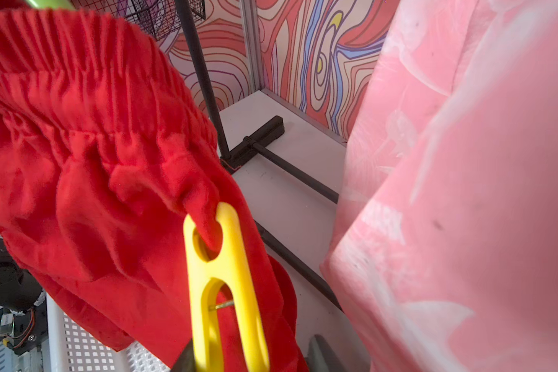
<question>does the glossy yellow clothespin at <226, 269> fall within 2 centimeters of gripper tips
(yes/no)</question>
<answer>No.</answer>
